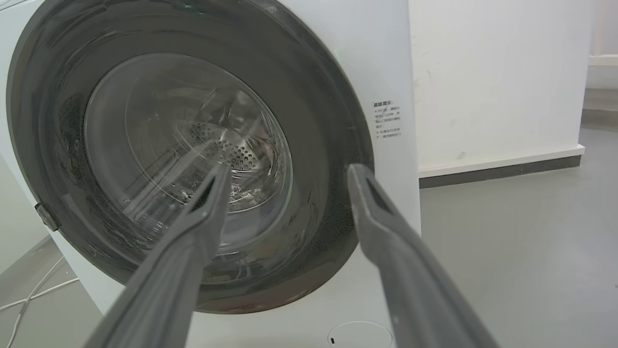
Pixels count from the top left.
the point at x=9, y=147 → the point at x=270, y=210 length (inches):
16.4
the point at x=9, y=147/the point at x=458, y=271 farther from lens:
point at x=458, y=271
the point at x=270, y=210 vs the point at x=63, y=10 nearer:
point at x=63, y=10
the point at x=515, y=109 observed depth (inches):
36.5
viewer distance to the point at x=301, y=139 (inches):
14.1
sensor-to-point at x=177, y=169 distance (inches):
18.9
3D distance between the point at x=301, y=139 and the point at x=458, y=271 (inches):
23.6
